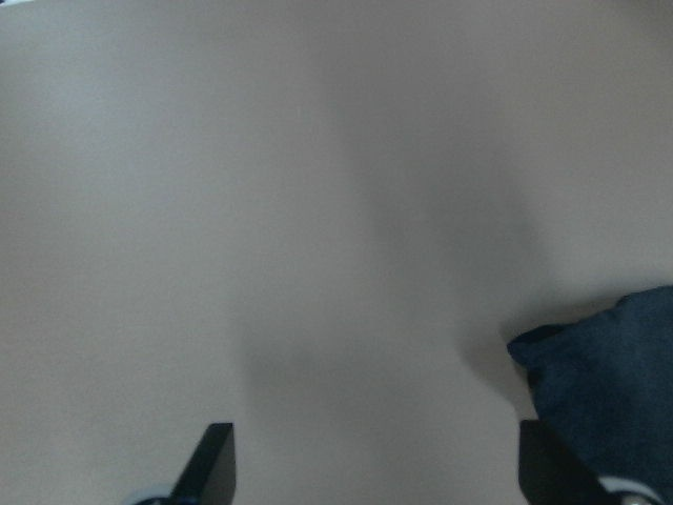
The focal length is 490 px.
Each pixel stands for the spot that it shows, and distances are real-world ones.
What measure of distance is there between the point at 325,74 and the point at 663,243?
0.702 ft

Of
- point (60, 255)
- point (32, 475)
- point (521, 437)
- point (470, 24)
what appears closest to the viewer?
point (521, 437)

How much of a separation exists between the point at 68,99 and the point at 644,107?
339 mm

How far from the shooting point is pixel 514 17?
0.311 m

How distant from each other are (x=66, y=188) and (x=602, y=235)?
0.947 ft

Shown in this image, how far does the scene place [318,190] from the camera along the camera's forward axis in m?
0.264

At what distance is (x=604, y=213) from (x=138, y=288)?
25.3 cm

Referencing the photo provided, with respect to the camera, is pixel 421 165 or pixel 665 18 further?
pixel 665 18

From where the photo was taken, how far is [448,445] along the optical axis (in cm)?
22.6

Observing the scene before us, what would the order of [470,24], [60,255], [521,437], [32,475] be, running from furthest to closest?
[470,24] > [60,255] > [32,475] > [521,437]

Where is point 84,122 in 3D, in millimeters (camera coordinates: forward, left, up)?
(267, 138, 72)

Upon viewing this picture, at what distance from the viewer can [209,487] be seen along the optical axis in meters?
0.114

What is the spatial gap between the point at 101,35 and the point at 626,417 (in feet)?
1.141

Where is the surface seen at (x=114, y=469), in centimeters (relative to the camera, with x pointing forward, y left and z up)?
(21.2, 9.7, -9.4)

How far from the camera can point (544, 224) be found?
268 mm

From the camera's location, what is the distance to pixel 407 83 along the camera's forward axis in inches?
11.42

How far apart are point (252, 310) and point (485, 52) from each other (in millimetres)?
212

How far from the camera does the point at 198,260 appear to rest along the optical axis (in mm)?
248

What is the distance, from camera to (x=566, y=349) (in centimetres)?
23.7

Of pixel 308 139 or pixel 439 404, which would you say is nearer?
pixel 439 404

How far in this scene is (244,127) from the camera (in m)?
0.273

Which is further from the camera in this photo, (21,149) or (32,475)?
(21,149)

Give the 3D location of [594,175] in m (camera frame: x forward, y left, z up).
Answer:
(0.281, -0.149, 0.046)
